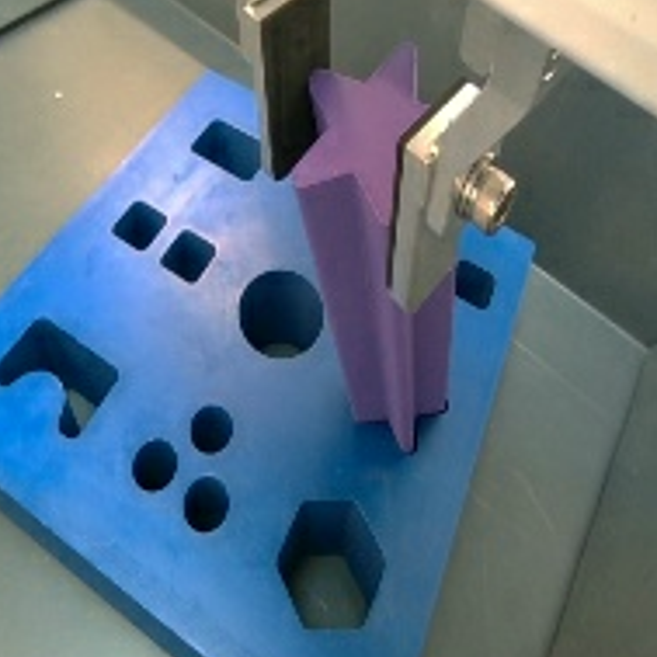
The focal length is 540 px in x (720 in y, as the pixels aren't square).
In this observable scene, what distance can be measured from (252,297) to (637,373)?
0.802 ft

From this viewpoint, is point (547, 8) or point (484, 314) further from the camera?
point (484, 314)

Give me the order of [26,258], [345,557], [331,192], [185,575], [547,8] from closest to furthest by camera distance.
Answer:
[547,8], [331,192], [185,575], [345,557], [26,258]

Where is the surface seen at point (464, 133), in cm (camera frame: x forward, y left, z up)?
(10.1, -2.5, 2.7)

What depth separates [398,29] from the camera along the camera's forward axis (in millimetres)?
383

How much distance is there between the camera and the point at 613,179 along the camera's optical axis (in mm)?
327

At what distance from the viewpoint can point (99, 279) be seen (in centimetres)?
27.3

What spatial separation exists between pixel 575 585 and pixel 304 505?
5.59 inches

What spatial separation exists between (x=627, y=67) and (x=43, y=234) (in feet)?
1.173

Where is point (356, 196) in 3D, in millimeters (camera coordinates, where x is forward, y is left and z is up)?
(138, -7, 25)

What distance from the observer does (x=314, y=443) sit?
24.4 centimetres

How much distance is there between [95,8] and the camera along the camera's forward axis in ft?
1.541

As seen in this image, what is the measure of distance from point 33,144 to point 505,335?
33.8 centimetres

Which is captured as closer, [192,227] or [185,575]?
[185,575]

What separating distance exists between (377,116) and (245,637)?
0.490 feet

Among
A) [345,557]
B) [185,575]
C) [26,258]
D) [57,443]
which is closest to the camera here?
[185,575]

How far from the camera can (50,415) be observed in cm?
23.6

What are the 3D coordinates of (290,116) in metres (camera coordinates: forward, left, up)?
(0.142, 0.010, 0.042)

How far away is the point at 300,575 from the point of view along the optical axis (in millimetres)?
264

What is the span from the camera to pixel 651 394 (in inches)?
12.47

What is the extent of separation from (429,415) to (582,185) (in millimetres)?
172

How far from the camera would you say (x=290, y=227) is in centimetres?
30.1
